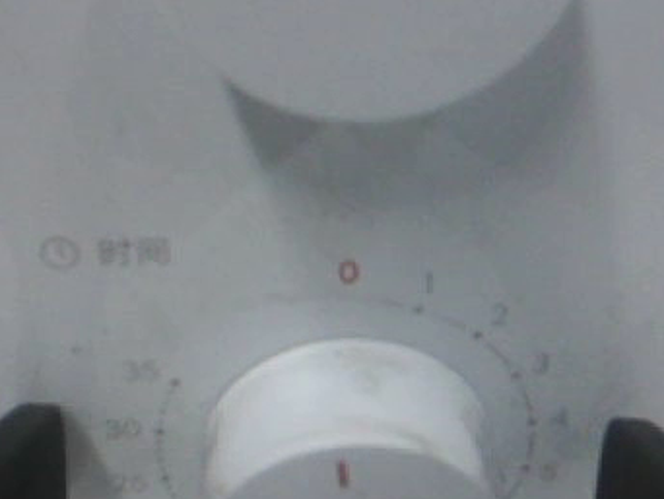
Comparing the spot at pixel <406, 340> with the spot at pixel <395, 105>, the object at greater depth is the spot at pixel <406, 340>.
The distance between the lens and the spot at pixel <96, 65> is 9.7 cm.
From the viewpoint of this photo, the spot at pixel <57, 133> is 10.1 cm away.
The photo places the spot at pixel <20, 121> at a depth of 10.0 cm.
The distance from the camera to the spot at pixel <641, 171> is 10.6 cm.
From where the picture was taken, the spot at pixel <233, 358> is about 11.7 cm away.
